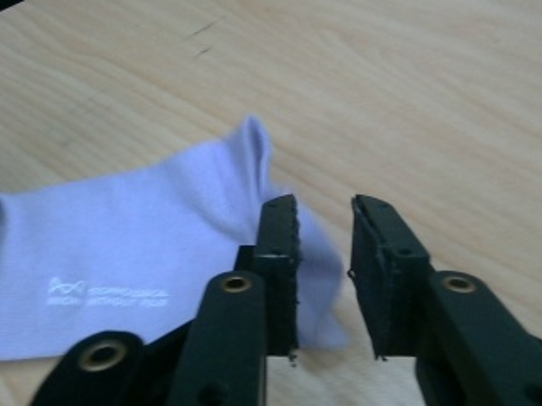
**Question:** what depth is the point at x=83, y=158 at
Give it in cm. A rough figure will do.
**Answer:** The estimated depth of the point at x=83, y=158 from the camera is 19 cm.

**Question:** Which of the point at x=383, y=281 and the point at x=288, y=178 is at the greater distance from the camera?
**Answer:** Of the point at x=383, y=281 and the point at x=288, y=178, the one with the larger depth is the point at x=288, y=178.

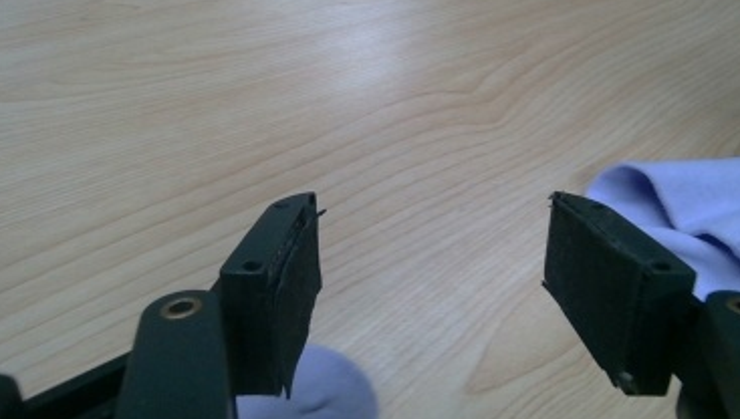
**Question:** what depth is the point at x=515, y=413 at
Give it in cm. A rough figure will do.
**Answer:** The estimated depth of the point at x=515, y=413 from the camera is 15 cm.

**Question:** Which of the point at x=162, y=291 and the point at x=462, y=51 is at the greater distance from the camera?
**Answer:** Of the point at x=162, y=291 and the point at x=462, y=51, the one with the larger depth is the point at x=462, y=51.

